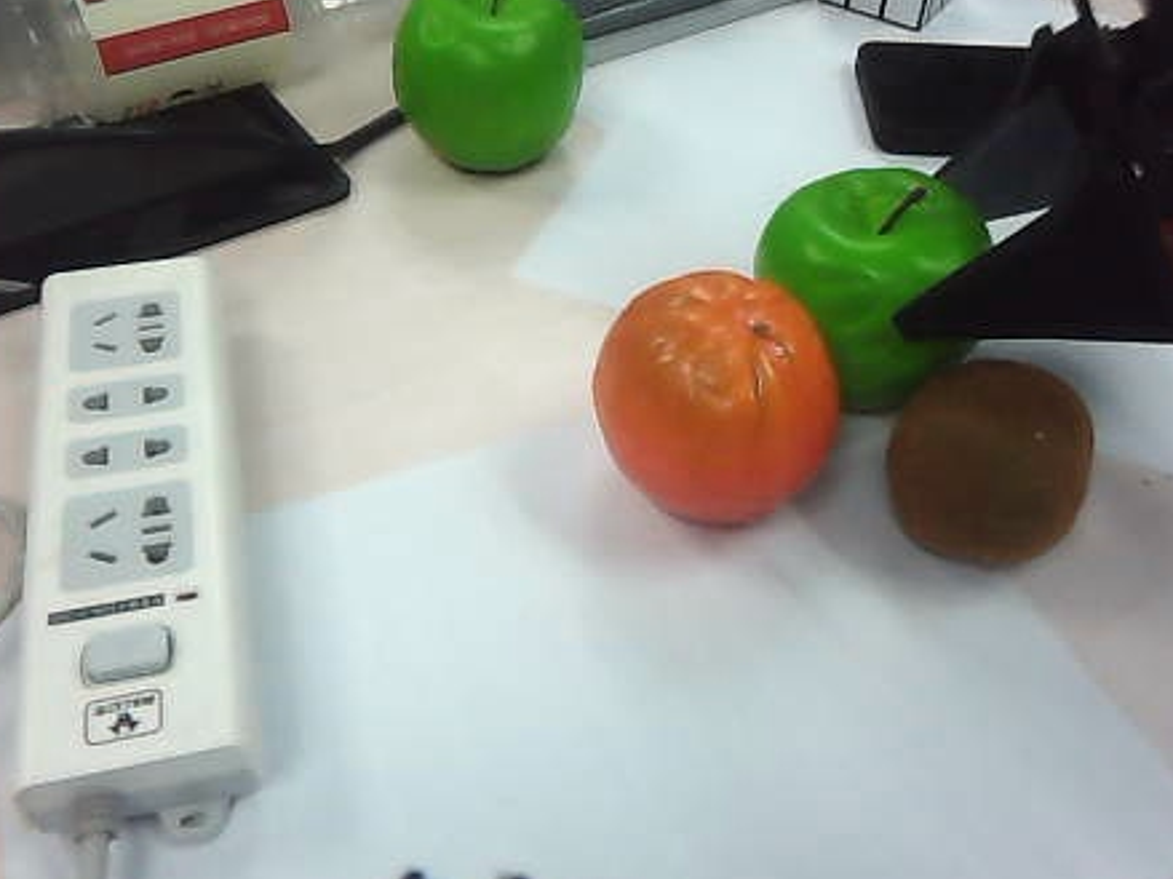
[request] Width across the kiwi near (995, 466), please. [centimetres] Digits only.
[reply] 6.0
